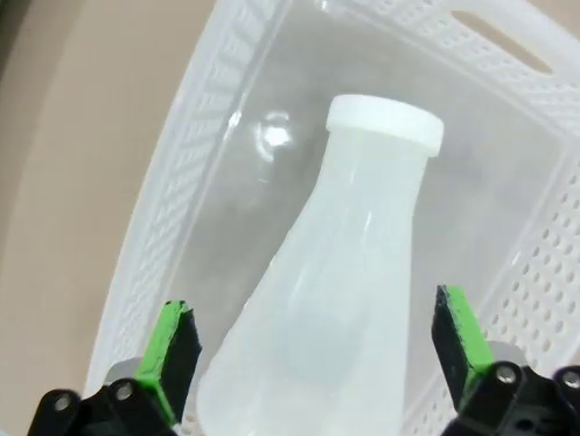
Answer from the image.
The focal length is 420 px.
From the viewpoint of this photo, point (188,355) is 13 cm away.
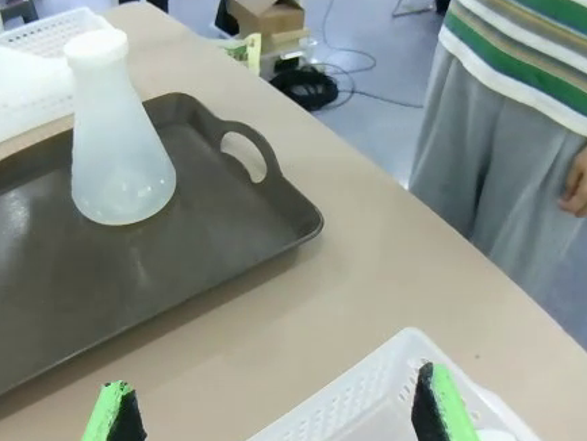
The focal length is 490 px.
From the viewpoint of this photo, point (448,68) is 77 cm away.
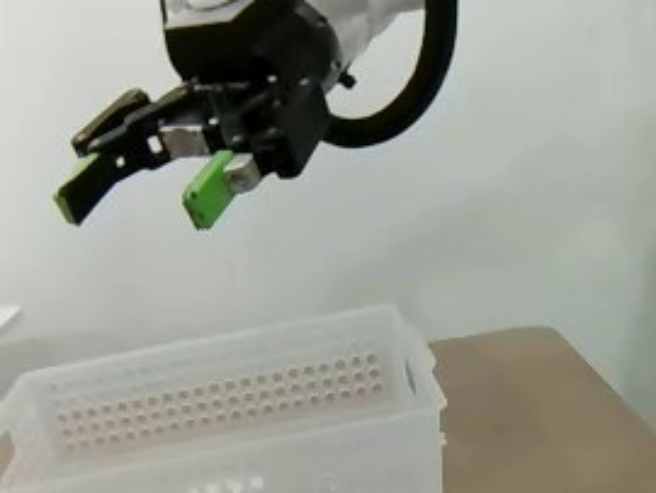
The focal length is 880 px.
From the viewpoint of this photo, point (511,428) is 57 cm away.
